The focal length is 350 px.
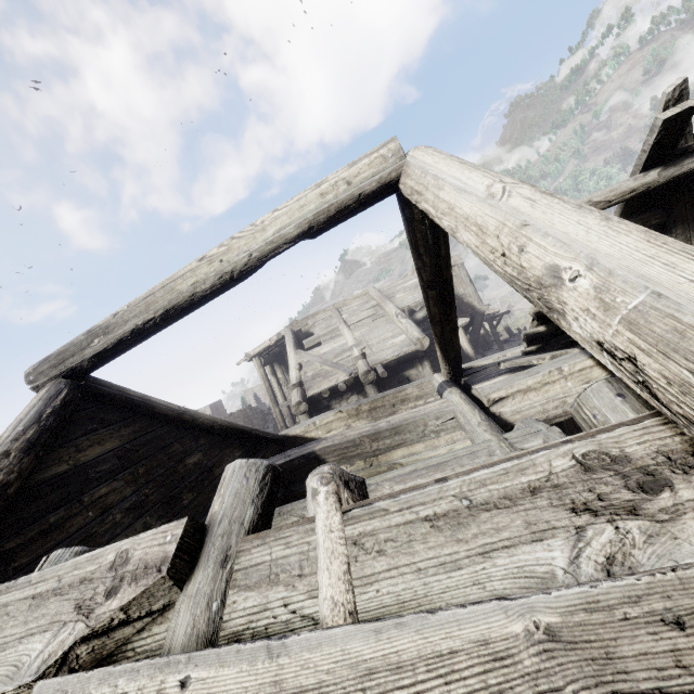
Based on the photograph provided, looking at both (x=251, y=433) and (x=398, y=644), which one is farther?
(x=251, y=433)

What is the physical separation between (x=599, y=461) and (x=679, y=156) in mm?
4838

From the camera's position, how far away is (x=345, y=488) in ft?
4.77

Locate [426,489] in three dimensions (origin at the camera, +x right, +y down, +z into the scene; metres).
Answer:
(0.30, 0.53, 1.29)

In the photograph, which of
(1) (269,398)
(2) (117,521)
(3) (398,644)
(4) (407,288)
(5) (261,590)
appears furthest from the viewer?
(1) (269,398)

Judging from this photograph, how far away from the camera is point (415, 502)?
1.26 metres

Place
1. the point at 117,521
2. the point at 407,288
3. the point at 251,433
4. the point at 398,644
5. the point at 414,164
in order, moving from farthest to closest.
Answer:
the point at 407,288 → the point at 251,433 → the point at 117,521 → the point at 414,164 → the point at 398,644

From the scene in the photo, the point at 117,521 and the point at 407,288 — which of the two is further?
the point at 407,288

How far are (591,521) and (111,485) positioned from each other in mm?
4860

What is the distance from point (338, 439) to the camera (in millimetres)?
5965

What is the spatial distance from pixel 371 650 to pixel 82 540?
4065 millimetres

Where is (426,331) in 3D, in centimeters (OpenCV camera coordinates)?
(397, -78, 1727)

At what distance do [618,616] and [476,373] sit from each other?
6848 mm

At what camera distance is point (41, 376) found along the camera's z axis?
4180mm

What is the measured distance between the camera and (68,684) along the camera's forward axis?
1.05m

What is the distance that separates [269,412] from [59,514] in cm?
3411

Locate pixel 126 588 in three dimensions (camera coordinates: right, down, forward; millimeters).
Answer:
(-791, 865, 1244)

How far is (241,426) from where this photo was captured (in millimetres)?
7070

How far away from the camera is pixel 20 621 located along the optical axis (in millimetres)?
1306

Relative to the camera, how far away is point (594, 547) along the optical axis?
0.96 m

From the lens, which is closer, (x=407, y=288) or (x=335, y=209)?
(x=335, y=209)

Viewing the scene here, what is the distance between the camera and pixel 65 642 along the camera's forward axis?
1.16 meters

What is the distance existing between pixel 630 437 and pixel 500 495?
48 cm
